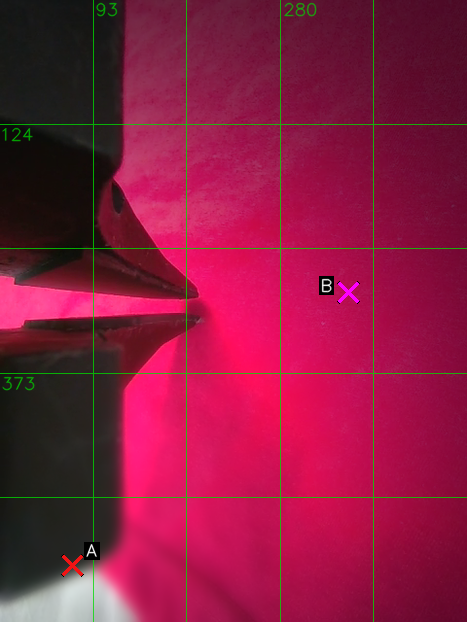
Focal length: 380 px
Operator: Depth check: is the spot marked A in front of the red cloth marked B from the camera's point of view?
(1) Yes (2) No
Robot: (1) Yes
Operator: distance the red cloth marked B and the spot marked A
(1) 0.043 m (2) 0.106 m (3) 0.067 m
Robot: (2) 0.106 m
